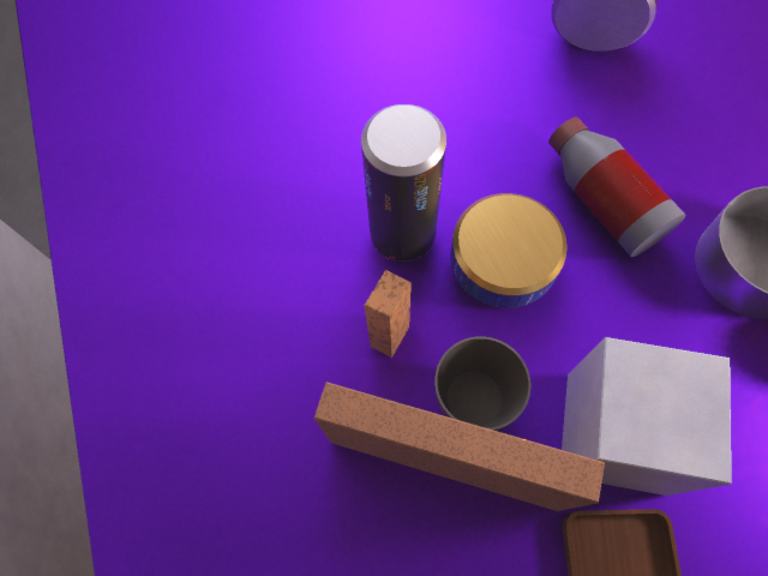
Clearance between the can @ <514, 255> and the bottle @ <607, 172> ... 3.3 cm
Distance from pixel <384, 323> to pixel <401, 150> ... 10.9 cm
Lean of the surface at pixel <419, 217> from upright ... 0 deg
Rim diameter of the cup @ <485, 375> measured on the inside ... 5.9 cm
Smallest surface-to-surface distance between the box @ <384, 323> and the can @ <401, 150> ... 4.5 cm
